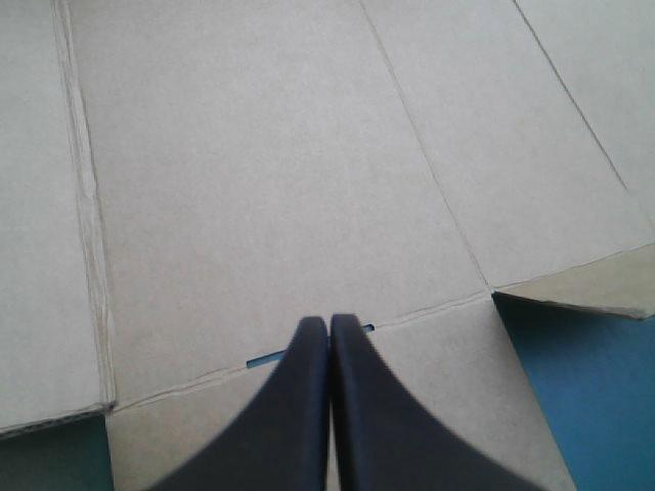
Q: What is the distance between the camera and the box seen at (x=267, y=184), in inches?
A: 10 in.
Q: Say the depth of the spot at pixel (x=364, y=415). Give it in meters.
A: 0.08 m.
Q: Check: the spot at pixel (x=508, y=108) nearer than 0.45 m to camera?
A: Yep.
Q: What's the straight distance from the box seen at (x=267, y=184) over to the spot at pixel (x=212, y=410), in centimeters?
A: 11 cm.
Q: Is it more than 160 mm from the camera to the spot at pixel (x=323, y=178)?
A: Yep.
